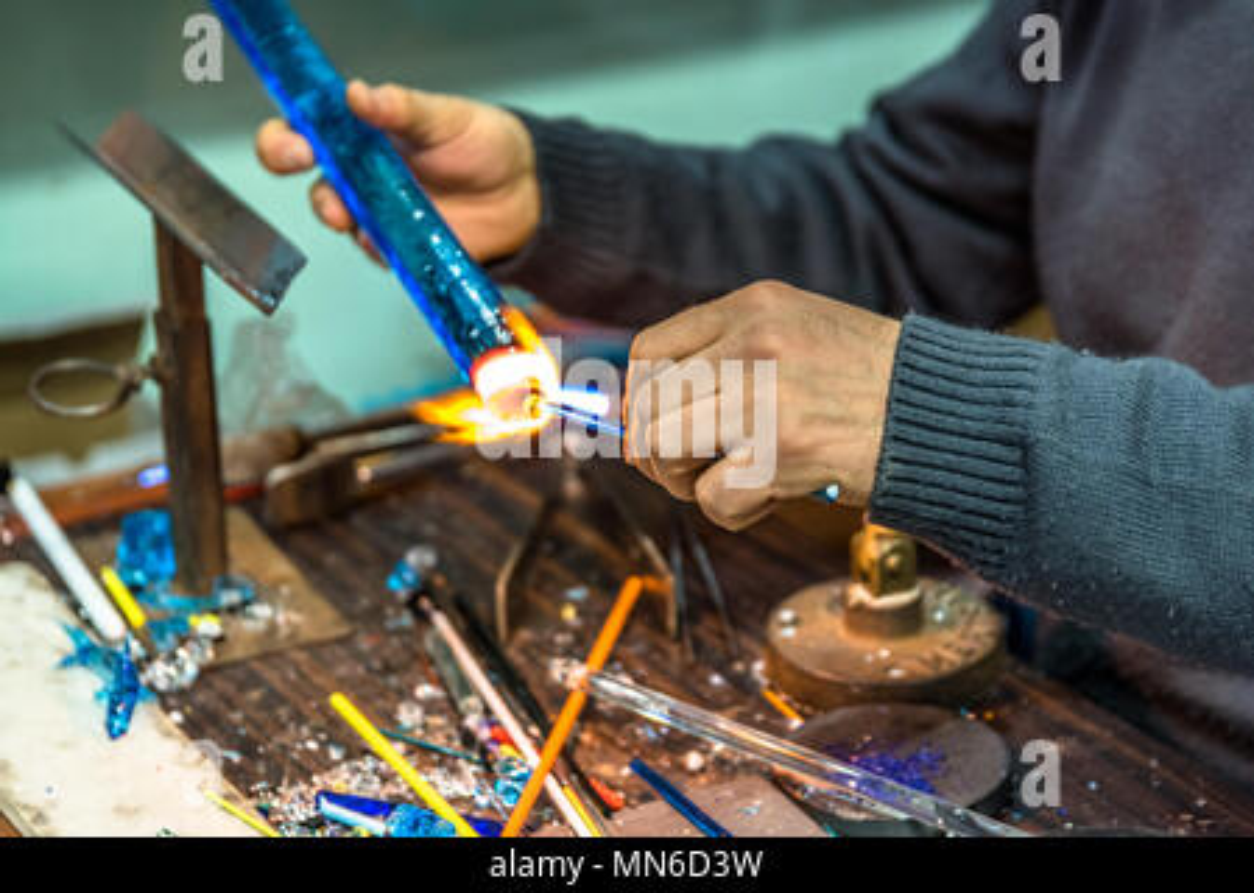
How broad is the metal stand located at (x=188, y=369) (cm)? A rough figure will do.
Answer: 12 cm
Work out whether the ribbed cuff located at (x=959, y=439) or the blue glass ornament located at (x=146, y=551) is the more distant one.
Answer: the blue glass ornament
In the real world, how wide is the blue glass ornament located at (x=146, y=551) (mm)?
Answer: 25 mm
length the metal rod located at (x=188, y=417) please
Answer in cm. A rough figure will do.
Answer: 17 cm
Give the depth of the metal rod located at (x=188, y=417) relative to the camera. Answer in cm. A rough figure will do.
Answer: 108 cm
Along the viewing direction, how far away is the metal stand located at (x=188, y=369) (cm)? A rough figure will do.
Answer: 107 cm
